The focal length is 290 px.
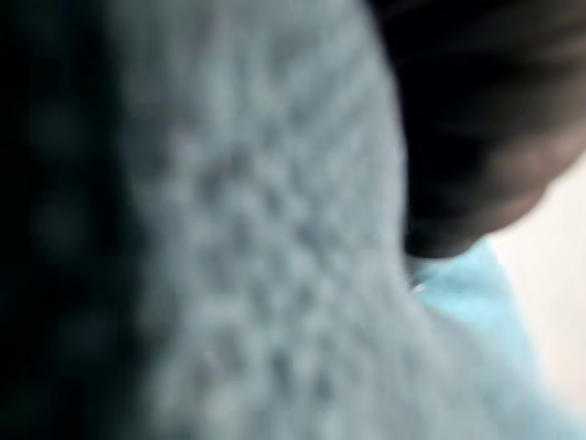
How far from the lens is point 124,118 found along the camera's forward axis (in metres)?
0.032

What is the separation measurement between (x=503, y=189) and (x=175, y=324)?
0.077m

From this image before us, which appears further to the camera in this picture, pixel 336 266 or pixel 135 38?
pixel 336 266

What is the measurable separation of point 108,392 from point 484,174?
0.259 ft

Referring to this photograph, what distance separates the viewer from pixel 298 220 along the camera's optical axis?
6.0 cm

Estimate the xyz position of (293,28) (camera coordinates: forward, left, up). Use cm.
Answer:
(3.2, 0.1, 2.3)

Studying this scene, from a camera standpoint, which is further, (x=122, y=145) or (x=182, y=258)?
(x=182, y=258)

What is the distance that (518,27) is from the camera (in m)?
0.071

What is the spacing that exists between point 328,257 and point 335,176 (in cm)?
2.2

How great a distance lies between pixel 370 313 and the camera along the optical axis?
3.5 cm

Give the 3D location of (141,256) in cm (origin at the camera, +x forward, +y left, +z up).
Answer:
(3.1, 1.7, -0.2)

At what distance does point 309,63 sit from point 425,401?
0.042m

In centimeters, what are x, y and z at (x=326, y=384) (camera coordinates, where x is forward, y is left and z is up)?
(4.3, -0.4, -2.2)

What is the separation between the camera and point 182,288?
60 millimetres

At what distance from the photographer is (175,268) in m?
0.061

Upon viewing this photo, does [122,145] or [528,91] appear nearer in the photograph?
[122,145]

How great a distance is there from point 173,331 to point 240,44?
0.052 m

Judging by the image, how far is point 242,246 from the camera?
62 millimetres

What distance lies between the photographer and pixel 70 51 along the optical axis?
0.133 ft

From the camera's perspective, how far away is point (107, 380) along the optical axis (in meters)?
0.025
